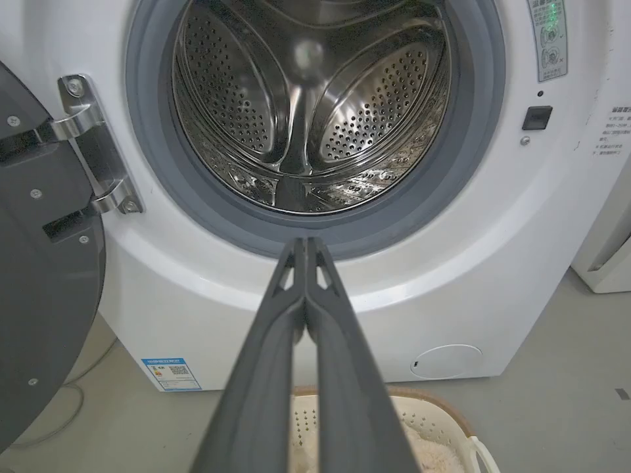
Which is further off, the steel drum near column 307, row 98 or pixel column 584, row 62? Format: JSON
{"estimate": "steel drum near column 307, row 98"}
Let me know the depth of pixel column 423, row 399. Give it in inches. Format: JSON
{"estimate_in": 17}
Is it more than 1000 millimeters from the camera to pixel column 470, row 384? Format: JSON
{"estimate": false}
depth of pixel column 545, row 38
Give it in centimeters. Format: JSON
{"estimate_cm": 26}
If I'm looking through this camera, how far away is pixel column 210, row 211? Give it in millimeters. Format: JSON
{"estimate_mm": 360}
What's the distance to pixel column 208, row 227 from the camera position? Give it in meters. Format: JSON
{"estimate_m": 0.37}
